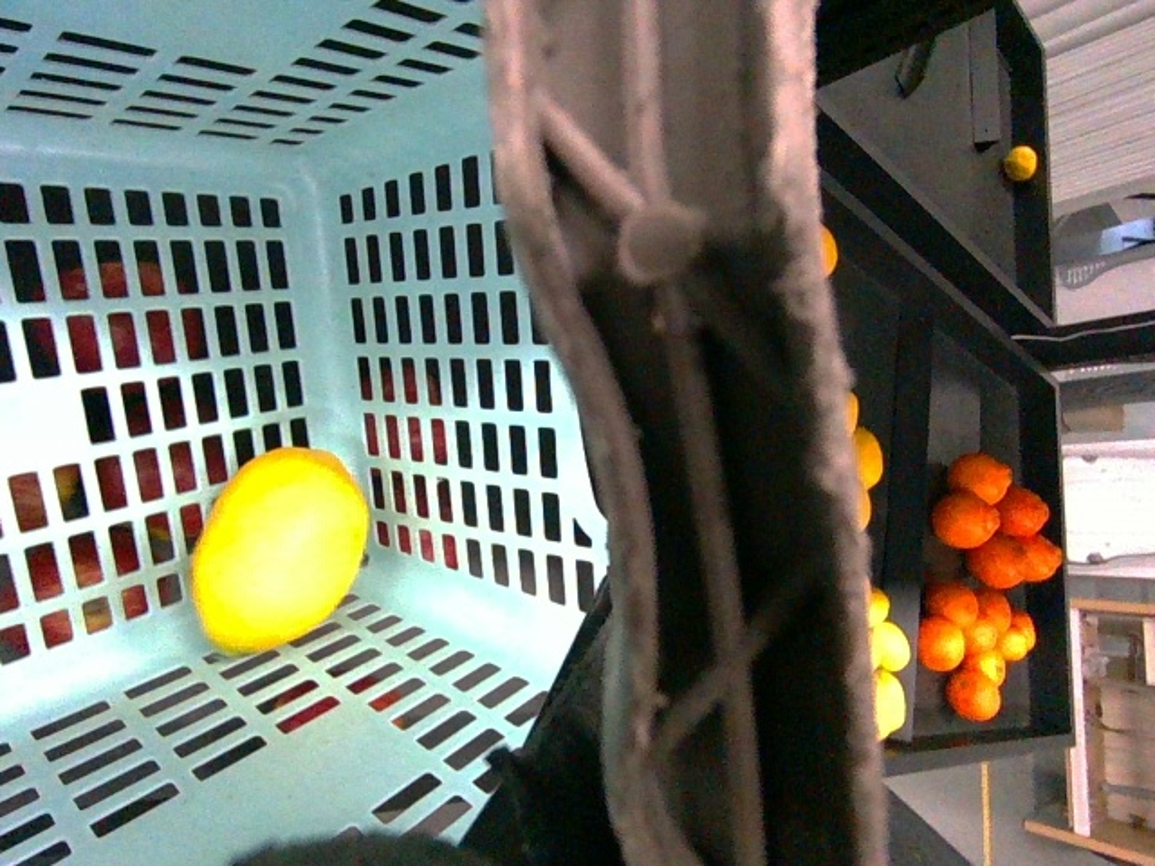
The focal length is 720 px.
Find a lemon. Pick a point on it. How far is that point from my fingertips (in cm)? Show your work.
Where the fingertips would meet: pixel (649, 574), depth ≈ 10.2 cm
Lemon: pixel (280, 549), depth ≈ 28.5 cm
Ahead = object depth − fingertip depth = 28.5 − 10.2 = 18.3 cm
Right of the fingertips ≈ -12.7 cm
Down from the fingertips ≈ 2.4 cm
Straight-line distance = √(ahead² + right² + down²) = √(18.3² + (-12.7)² + 2.4²) = 22.4 cm
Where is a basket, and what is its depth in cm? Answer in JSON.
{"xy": [107, 145], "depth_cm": 26.1}
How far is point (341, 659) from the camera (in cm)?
29.7
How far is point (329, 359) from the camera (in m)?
0.333
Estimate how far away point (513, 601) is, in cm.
31.2
